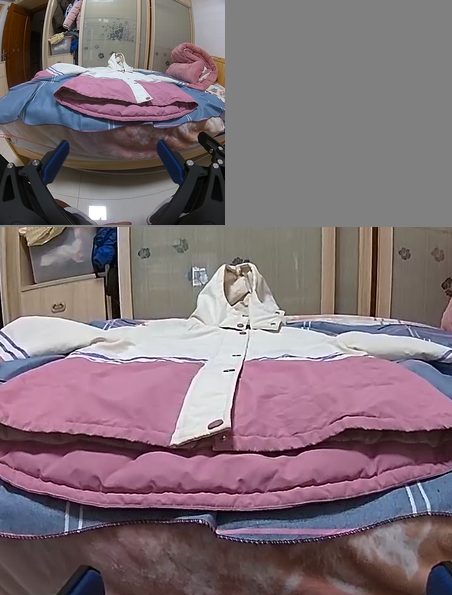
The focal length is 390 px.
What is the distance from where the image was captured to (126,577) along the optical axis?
0.320 m

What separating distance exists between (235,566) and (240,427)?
0.125m

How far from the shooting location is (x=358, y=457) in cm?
32.7

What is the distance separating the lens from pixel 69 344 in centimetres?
67.2

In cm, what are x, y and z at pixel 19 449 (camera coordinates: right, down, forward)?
(-21.2, 3.3, 35.6)

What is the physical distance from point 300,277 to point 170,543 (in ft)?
4.186

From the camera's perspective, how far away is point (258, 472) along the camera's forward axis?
1.046 ft

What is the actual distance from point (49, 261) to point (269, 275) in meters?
0.967

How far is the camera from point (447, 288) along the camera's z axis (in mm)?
1312

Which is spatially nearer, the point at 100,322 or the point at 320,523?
the point at 320,523

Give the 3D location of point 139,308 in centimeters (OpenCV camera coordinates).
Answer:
(-34.4, -40.9, 148.1)

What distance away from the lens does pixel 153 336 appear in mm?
776

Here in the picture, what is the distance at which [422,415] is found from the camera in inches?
13.26

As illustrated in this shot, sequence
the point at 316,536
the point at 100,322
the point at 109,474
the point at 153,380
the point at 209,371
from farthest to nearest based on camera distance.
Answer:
1. the point at 100,322
2. the point at 209,371
3. the point at 153,380
4. the point at 109,474
5. the point at 316,536

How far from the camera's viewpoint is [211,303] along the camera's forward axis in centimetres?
91.5

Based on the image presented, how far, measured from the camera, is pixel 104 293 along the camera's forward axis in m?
1.519

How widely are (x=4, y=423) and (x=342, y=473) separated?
0.328 meters

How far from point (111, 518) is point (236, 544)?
0.355 feet

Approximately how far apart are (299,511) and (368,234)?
135.2 cm

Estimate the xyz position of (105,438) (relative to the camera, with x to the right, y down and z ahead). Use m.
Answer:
(-0.114, 0.024, 0.353)

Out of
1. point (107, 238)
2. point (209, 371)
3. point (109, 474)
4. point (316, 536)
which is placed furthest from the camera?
point (107, 238)

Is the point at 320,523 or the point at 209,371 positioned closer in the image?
the point at 320,523

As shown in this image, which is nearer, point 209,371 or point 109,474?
point 109,474
